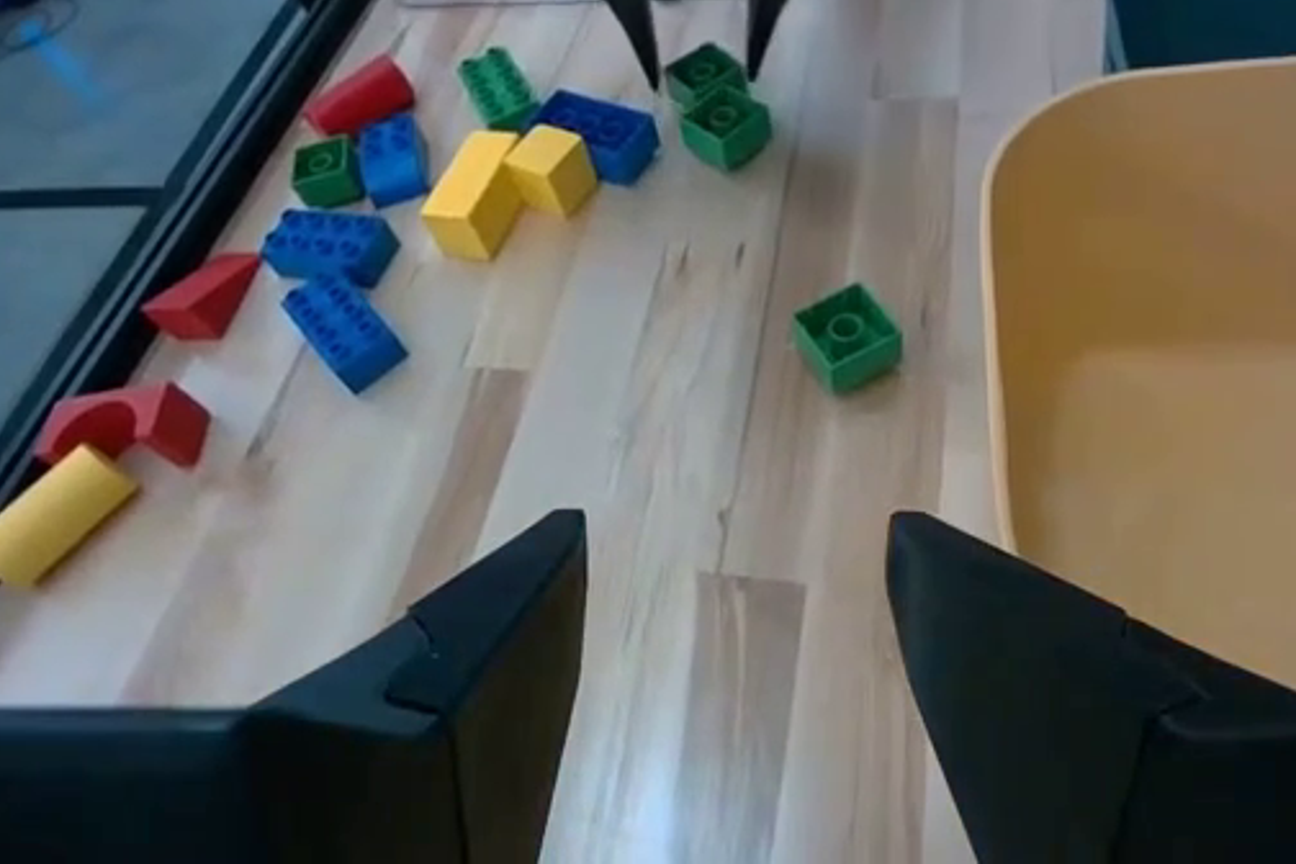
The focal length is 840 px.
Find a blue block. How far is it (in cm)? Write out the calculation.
Pixel: (353, 338)
Opposite edges: (317, 349), (372, 307)
Apparent span = √((372 - 317)² + (349 - 307)²) = 69 px
Real span ≈ 3.1 cm
Distance from the camera = focal length · real span / apparent span = 840 · 3.1 / 69 = 37.7 cm
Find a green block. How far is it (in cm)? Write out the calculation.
Pixel: (849, 340)
Opposite edges: (805, 362), (889, 316)
Apparent span = √((889 - 805)² + (362 - 316)²) = 96 px
Real span ≈ 3.7 cm
Distance from the camera = focal length · real span / apparent span = 840 · 3.7 / 96 = 32.4 cm
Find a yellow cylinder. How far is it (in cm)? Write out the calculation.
Pixel: (60, 507)
Opposite edges: (25, 489), (74, 546)
Apparent span = √((74 - 25)² + (546 - 489)²) = 75 px
Real span ≈ 3.1 cm
Distance from the camera = focal length · real span / apparent span = 840 · 3.1 / 75 = 34.7 cm
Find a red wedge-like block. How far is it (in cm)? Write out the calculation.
Pixel: (191, 309)
Opposite edges: (165, 331), (253, 273)
Apparent span = √((253 - 165)² + (331 - 273)²) = 105 px
Real span ≈ 5.2 cm
Distance from the camera = focal length · real span / apparent span = 840 · 5.2 / 105 = 41.6 cm
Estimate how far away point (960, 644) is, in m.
0.085
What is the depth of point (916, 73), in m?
0.425
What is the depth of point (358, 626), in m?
0.321
